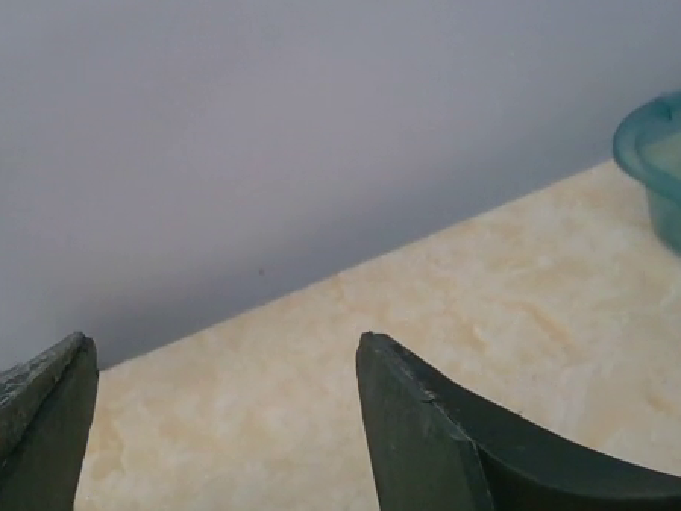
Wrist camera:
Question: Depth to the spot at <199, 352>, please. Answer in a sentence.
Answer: The depth of the spot at <199, 352> is 0.568 m.

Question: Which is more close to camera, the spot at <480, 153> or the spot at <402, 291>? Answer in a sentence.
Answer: Of the two, the spot at <480, 153> and the spot at <402, 291>, the one nearest the camera is the spot at <402, 291>.

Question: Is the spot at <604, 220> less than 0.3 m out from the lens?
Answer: no

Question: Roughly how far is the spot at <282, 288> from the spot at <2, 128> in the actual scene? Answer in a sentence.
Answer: The distance separating the spot at <282, 288> and the spot at <2, 128> is roughly 0.301 m.

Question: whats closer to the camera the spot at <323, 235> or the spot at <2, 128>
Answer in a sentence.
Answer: For the spot at <323, 235> versus the spot at <2, 128>, closer to the camera is the spot at <2, 128>.

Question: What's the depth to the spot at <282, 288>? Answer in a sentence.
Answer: Seen from the camera, the spot at <282, 288> lies at a depth of 0.658 m.

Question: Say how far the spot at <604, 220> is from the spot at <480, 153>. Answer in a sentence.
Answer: The actual distance between the spot at <604, 220> and the spot at <480, 153> is close to 0.133 m.

